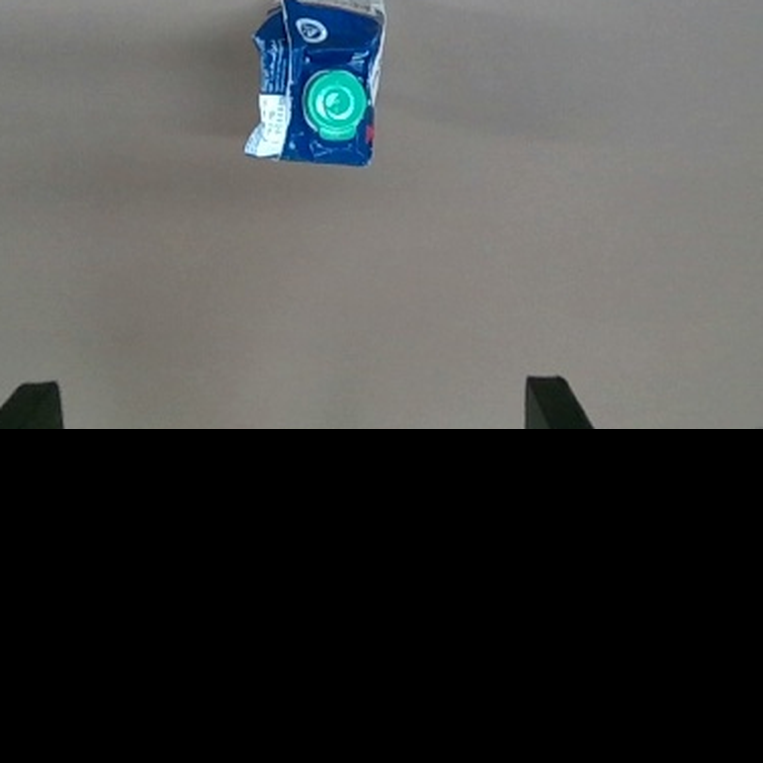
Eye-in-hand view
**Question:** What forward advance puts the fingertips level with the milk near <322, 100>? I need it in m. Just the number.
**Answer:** 0.237

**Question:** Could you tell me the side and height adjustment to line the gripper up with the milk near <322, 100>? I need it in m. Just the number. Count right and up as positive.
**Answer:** (+0.001, +0.036)

